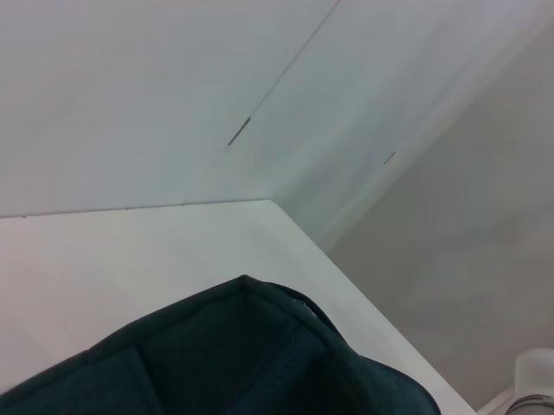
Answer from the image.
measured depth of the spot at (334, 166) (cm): 100.5
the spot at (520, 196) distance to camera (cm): 149.3
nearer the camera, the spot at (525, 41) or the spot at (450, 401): spot at (450, 401)
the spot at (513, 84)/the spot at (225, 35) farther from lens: spot at (513, 84)
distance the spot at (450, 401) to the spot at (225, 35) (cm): 60.5
